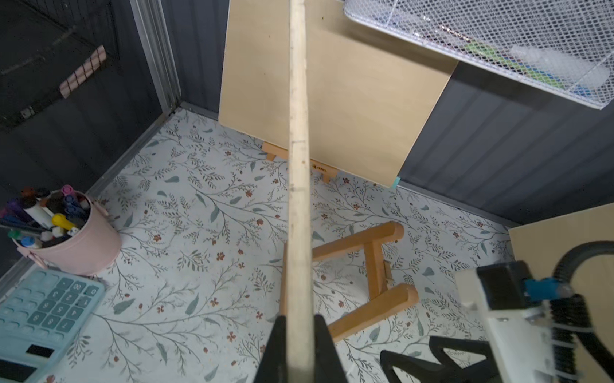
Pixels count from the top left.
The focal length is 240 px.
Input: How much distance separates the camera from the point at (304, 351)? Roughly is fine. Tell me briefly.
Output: The point at (304, 351) sits 72 mm from the camera.
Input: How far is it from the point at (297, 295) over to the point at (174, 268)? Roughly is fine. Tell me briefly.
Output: As the crow flies, the point at (297, 295) to the point at (174, 268) is 458 mm.
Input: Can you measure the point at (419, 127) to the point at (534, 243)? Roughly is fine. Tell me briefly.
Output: Taking depth into account, the point at (419, 127) and the point at (534, 243) are 339 mm apart.
